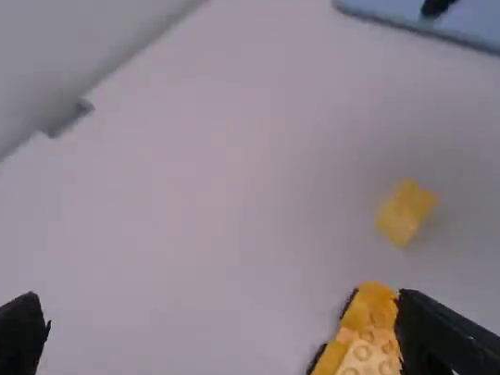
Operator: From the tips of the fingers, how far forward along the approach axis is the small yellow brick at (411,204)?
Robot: 19.2 cm or so.
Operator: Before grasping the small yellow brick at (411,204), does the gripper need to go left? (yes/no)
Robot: no
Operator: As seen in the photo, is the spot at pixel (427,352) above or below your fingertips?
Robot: In the photo, the spot at pixel (427,352) is below the fingertips.
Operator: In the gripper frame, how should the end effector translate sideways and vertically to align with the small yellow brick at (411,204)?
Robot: Move 16.1 cm to the right and 7.8 cm down.
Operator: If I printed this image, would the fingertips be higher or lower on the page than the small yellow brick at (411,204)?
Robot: In the image, the fingertips appear lower than the small yellow brick at (411,204).
